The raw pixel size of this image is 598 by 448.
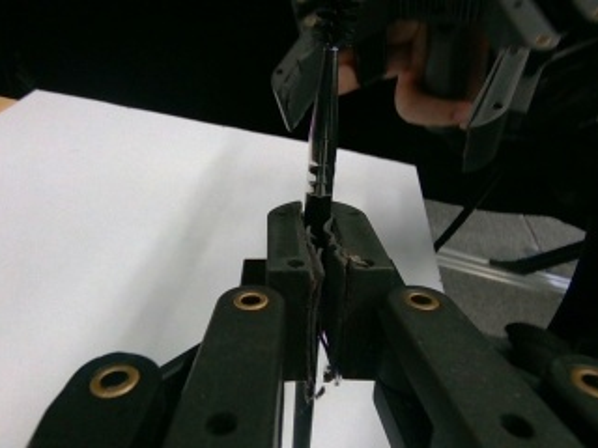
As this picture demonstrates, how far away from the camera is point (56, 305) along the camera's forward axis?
0.271m

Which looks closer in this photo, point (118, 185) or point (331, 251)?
point (331, 251)

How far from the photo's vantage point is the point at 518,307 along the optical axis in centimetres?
132.4

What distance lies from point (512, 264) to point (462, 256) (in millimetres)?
171

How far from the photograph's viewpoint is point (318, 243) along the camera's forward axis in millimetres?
101

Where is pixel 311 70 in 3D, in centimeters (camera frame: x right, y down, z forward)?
(0.5, -6.8, 18.0)

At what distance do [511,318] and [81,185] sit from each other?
4.224 feet

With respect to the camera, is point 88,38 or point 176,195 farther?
point 88,38

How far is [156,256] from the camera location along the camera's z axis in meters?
0.324

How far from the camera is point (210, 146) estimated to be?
1.547ft

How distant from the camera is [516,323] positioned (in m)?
0.351

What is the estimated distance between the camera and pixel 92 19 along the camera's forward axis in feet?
3.526

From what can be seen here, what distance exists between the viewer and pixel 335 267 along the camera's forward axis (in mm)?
86

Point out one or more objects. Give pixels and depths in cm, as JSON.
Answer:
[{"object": "pen", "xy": [322, 148], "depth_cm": 9.6}]

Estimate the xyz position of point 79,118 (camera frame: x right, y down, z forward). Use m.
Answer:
(-0.265, -0.127, 0.471)

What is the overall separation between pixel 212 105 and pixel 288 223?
1142 millimetres

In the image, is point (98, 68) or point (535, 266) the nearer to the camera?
point (98, 68)
